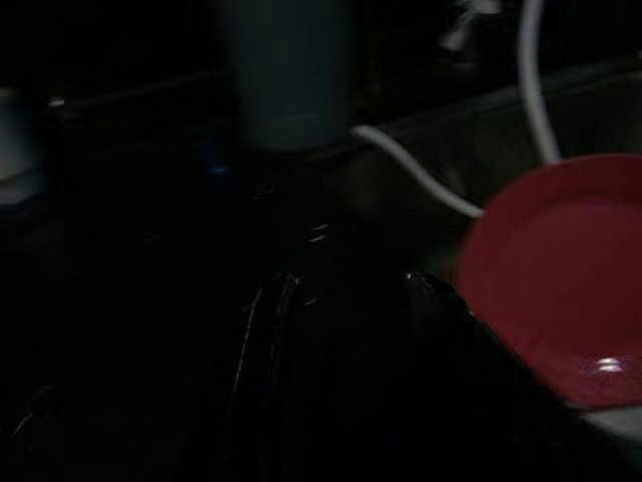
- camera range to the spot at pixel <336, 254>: 26.2 cm
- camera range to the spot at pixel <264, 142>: 37.9 cm
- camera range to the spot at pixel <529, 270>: 34.4 cm
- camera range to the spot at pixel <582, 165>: 31.6 cm
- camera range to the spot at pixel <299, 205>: 32.3 cm
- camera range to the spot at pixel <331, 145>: 38.9 cm
